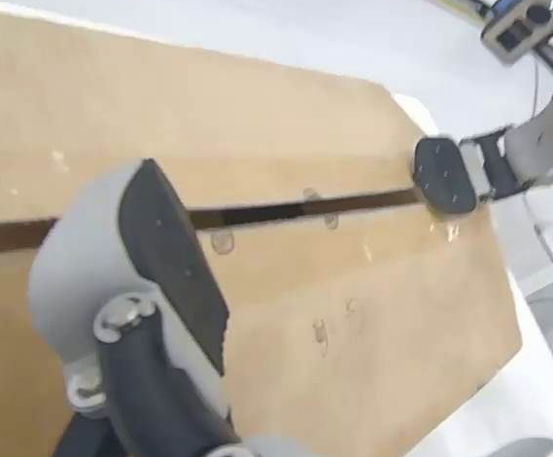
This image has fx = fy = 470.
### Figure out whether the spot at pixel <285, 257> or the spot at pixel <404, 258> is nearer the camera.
spot at pixel <285, 257>

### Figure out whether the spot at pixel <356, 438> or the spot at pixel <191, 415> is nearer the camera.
spot at pixel <191, 415>

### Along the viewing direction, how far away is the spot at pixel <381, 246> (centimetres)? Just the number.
27.2

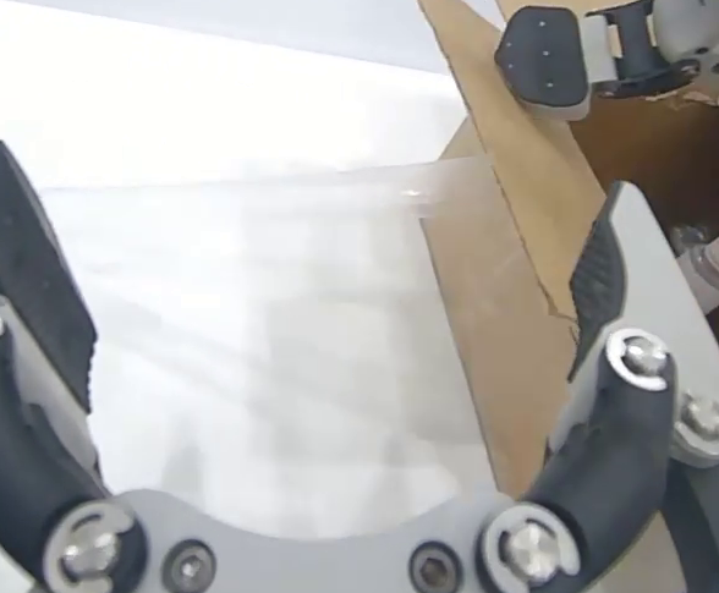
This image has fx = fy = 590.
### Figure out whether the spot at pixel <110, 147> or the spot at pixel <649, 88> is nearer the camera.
spot at pixel <649, 88>

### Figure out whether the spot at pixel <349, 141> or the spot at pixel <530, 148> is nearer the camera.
spot at pixel <530, 148>

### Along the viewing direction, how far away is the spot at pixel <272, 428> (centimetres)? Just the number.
34.4

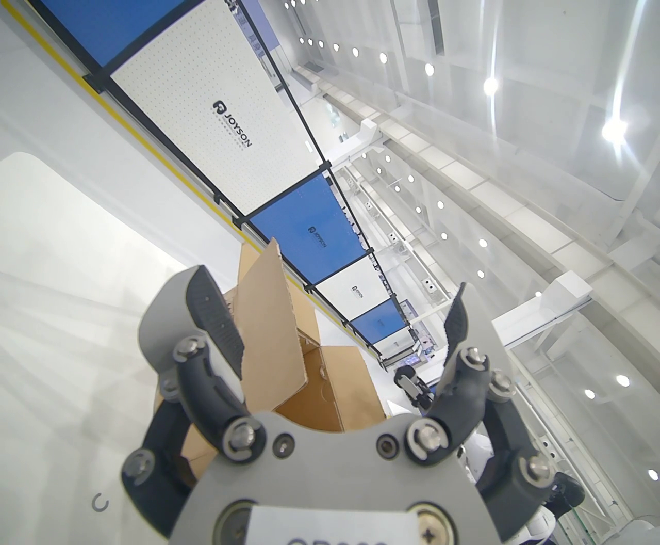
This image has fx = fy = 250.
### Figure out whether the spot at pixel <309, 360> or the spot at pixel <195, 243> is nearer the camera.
spot at pixel <309, 360>

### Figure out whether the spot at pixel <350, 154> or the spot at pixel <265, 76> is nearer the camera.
spot at pixel <265, 76>

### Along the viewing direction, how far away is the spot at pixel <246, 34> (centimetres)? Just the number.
165.8

